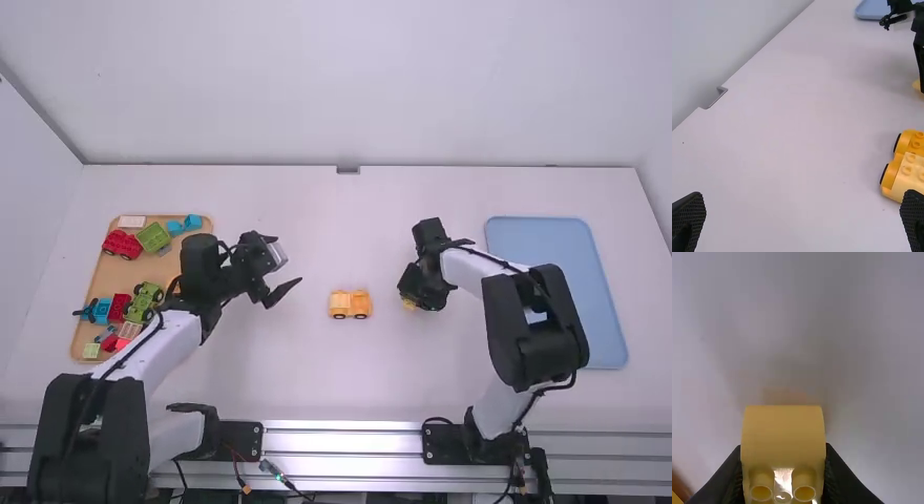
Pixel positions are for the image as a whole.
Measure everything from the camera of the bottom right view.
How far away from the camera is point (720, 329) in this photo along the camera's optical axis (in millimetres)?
86

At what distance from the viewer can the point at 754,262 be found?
0.07 metres

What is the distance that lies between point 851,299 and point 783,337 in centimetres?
2.9

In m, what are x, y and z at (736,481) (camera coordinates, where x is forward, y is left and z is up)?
(0.067, 0.020, -0.035)

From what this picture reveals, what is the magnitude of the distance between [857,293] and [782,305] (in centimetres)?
2.7

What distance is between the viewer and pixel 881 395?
0.295 ft

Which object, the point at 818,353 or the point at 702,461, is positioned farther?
the point at 702,461

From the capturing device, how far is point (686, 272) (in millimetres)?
78

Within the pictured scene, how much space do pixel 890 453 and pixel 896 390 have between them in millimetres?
35

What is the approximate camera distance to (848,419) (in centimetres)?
9.7

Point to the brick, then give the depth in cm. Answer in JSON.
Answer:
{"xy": [783, 436], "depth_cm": 7.7}

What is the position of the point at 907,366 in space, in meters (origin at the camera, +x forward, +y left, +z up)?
(0.083, -0.043, 0.004)

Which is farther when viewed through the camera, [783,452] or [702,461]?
[702,461]

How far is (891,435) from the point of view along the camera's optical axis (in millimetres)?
98

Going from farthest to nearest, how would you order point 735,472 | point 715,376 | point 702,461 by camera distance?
point 702,461
point 715,376
point 735,472

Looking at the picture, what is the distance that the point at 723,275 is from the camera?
0.08 metres

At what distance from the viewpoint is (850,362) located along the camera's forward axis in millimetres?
85

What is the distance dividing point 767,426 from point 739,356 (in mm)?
34
